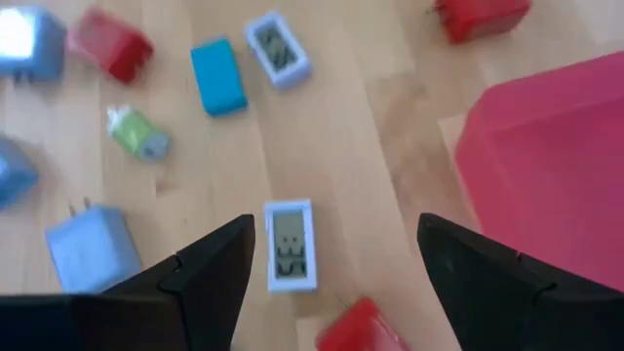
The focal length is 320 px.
From the camera's view, would pushing the blue block at (x=217, y=74) on its left side make it slide toward the red block at (x=104, y=40)?
(1) no
(2) yes
Answer:
(1) no
Choose true or false: the red block at (x=104, y=40) is to the right of the digital display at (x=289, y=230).
(1) true
(2) false
Answer:
(2) false
Sorting by position in the frame with the highest in the image listed first, which of the red block at (x=104, y=40) or the digital display comes first?
(1) the digital display
(2) the red block
Answer:
(2) the red block
Someone sees this photo directly on a screen. Which half, right or left, should they look at to find the blue block at (x=217, y=74)?
(1) left
(2) right
Answer:
(1) left
If the image were displayed upside down on a monitor, which of the digital display or the blue block at (x=217, y=74) would a viewer see further down the screen?
(1) the digital display
(2) the blue block
Answer:
(2) the blue block
